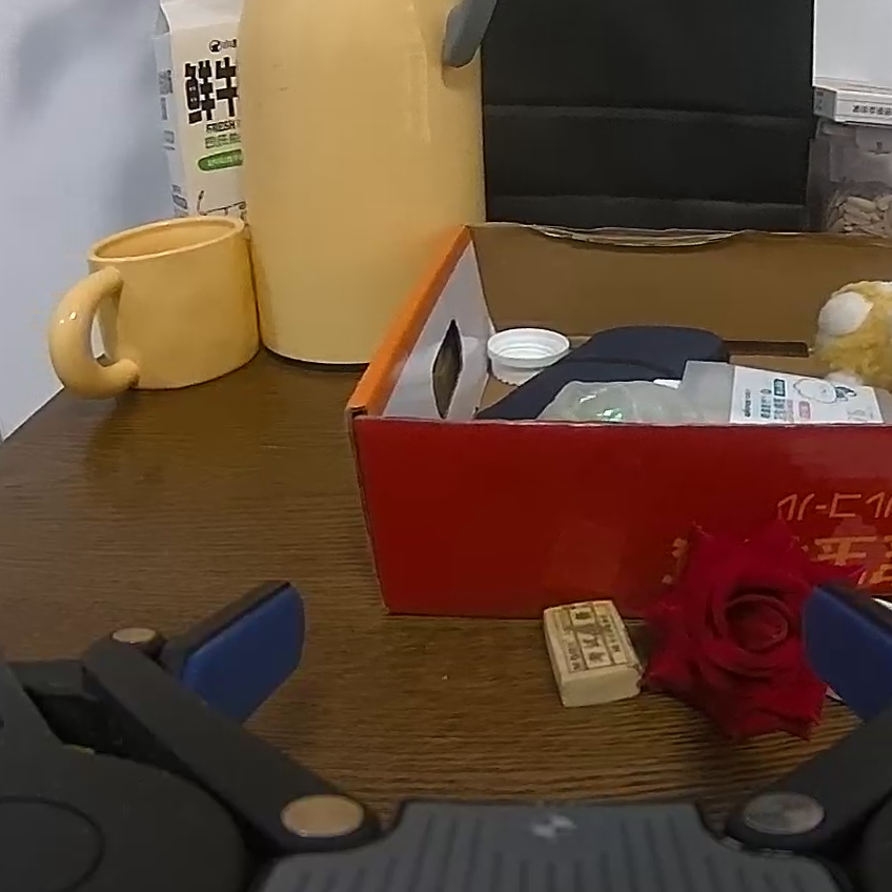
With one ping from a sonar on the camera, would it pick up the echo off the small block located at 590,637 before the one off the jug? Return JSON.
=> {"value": "yes"}
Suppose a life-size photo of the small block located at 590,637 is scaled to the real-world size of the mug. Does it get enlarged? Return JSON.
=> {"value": "yes"}
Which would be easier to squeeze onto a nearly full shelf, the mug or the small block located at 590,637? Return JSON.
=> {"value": "the small block"}
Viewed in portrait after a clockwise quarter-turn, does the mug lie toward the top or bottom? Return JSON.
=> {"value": "top"}
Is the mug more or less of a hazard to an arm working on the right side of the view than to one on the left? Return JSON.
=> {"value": "less"}
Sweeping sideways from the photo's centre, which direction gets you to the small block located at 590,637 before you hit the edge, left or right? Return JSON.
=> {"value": "right"}
